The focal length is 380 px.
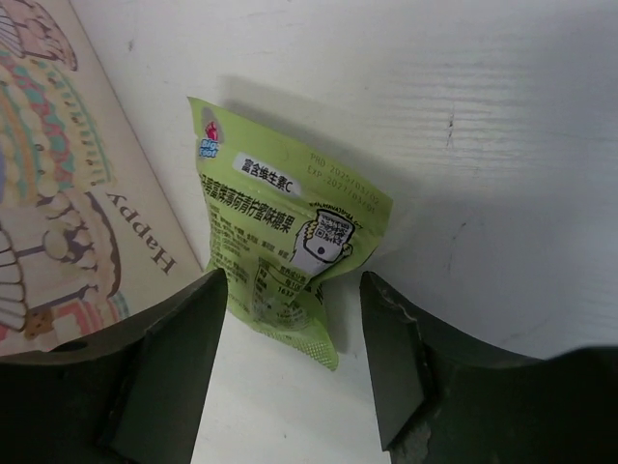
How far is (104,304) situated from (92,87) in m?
0.11

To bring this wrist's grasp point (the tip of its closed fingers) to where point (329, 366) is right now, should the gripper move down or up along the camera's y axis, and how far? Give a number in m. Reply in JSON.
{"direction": "down", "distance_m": 0.039}

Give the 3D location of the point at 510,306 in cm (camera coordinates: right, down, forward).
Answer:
(6.6, 2.3, 12.3)

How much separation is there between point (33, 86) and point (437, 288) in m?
0.18

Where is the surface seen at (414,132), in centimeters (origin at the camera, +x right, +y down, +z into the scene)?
(3.5, -3.5, 12.4)

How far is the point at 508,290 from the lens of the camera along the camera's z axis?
0.12 m

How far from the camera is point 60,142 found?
15.5cm

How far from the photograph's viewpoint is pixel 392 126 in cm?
12.7

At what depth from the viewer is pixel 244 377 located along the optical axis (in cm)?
20.2

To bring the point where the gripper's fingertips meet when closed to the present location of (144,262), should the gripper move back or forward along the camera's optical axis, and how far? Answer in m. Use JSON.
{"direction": "forward", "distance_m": 0.021}

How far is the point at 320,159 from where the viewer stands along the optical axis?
0.13 m

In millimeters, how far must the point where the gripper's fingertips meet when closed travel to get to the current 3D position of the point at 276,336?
31

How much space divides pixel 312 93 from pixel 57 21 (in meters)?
0.14

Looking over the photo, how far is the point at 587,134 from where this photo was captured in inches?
4.00

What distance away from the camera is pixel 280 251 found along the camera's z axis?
13.9 cm

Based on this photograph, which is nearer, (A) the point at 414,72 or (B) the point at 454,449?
(B) the point at 454,449

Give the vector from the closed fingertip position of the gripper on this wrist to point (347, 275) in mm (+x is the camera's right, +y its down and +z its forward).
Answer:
(22, -2, 3)

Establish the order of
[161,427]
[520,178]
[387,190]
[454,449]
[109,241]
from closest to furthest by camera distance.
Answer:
[454,449] → [161,427] → [520,178] → [387,190] → [109,241]

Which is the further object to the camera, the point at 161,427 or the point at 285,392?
the point at 285,392

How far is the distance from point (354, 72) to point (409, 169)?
0.04 meters

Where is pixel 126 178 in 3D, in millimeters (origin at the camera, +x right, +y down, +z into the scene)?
(-86, -28, 178)

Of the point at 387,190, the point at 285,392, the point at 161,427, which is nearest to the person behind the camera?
the point at 161,427

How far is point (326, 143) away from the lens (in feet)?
0.46

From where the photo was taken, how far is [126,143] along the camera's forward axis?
185 mm

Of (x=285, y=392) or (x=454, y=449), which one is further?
(x=285, y=392)

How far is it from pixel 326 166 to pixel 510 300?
0.07 metres

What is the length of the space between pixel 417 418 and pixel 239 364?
145 millimetres
